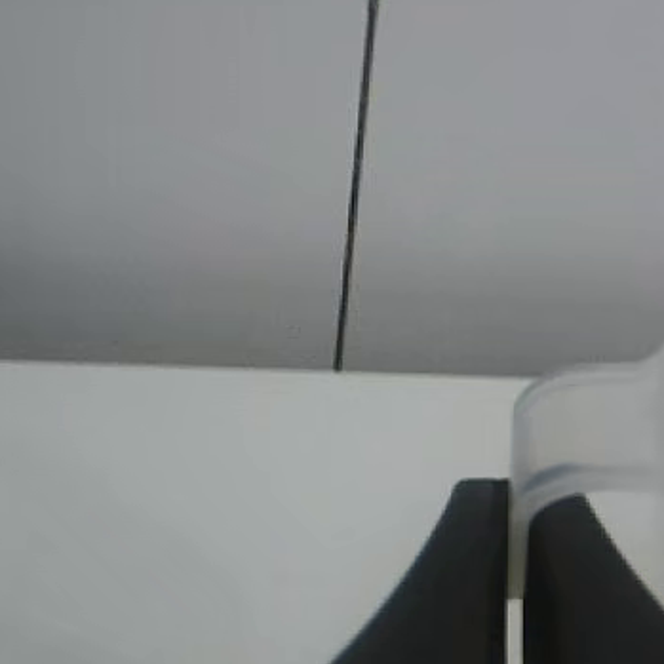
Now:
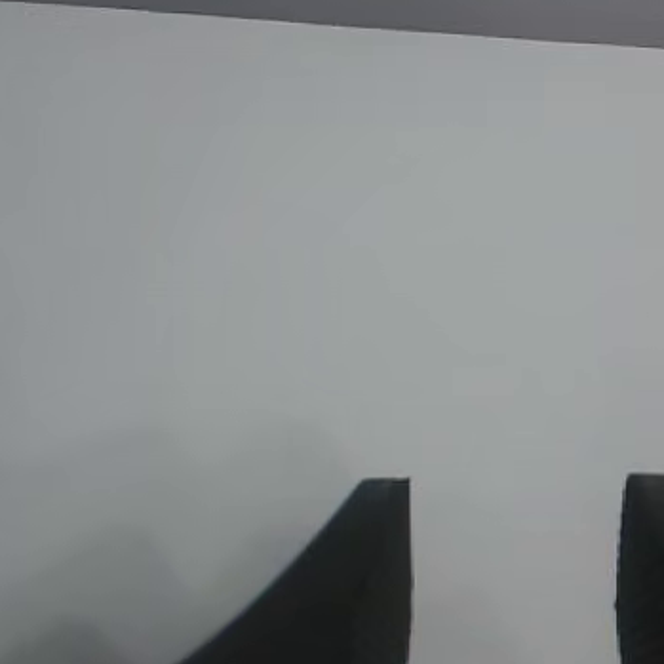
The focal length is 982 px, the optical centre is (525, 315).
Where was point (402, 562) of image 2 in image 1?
on the gripper
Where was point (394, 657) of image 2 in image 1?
on the gripper
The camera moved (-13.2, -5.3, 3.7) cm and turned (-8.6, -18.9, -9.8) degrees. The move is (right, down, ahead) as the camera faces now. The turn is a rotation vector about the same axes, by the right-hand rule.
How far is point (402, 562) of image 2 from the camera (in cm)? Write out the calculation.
Match in image 1: it moves with the camera, so can't triangulate
Estimated depth ≈ 11.2 cm
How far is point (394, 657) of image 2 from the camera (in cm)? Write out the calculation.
Match in image 1: it moves with the camera, so can't triangulate
Estimated depth ≈ 10.9 cm
